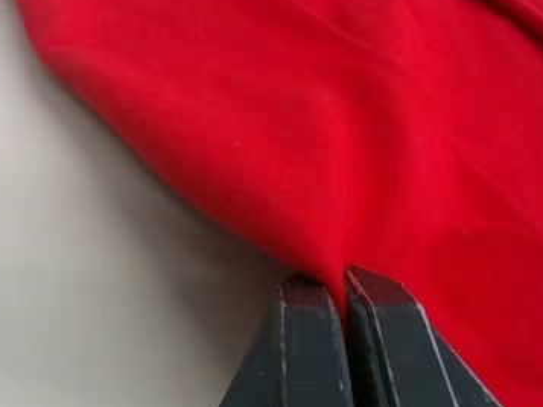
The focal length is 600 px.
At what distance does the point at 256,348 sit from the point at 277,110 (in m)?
0.076

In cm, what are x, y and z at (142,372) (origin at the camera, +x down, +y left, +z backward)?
(3.0, 2.3, -10.5)

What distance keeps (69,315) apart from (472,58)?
0.441 feet

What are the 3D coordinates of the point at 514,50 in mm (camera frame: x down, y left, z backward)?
(-46, -74, -184)

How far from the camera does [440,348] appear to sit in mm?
67

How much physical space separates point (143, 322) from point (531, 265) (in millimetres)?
77

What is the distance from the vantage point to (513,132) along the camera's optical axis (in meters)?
0.156

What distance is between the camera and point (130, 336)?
0.359ft

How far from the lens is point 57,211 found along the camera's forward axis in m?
0.129

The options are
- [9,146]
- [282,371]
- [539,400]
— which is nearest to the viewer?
[282,371]

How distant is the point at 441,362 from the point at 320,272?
25 millimetres

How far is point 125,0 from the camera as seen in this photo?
0.566 feet

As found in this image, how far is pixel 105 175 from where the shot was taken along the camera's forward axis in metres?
0.136

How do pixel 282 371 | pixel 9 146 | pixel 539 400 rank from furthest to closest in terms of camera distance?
1. pixel 9 146
2. pixel 539 400
3. pixel 282 371

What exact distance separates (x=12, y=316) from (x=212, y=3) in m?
0.106

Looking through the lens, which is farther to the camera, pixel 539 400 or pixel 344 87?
pixel 344 87

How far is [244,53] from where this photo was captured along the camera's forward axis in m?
0.158

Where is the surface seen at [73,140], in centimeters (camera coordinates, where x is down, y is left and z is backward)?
(-1.5, 4.8, -14.5)

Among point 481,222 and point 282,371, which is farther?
point 481,222

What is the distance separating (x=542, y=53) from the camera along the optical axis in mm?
184

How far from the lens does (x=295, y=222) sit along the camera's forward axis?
0.321 ft

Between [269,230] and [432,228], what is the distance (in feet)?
0.127
